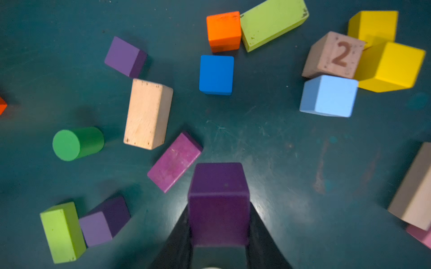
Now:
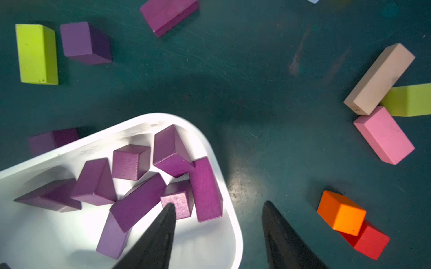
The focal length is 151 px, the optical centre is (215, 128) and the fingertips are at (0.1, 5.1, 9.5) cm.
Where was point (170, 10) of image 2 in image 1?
[175, 169]
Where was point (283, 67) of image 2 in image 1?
[308, 187]
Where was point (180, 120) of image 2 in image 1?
out of view
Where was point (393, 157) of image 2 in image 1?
out of view
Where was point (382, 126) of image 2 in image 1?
out of view
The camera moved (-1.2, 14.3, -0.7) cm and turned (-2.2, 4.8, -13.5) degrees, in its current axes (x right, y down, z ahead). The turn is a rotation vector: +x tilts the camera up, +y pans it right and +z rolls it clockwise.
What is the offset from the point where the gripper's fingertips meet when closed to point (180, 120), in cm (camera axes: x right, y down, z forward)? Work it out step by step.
In image 1: out of view, so can't triangulate
Depth by eye ≈ 12.3 cm
Right of the camera = (x - centre x) × depth / focal length = (180 - 215) × 12.3 / 151 = -2.9 cm
Down from the camera = (y - centre y) × depth / focal length = (120 - 128) × 12.3 / 151 = -0.7 cm
Offset = (right, down, depth) - fingertips = (-2.9, -0.7, 12.3) - (0.1, 5.1, 9.5) = (-3.0, -5.8, 2.8) cm
If I closed now, would that point be between the fingertips? no
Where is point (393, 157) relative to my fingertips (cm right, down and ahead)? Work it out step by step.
In image 1: out of view, so can't triangulate
Depth by eye ≈ 17.5 cm
Right of the camera ≈ 20.7 cm
Down from the camera ≈ 3.2 cm
Offset = (right, down, depth) - fingertips = (20.7, 3.2, 17.5) - (0.1, 5.1, 9.5) = (20.6, -1.9, 8.0) cm
If I closed now, would that point be between the fingertips? no
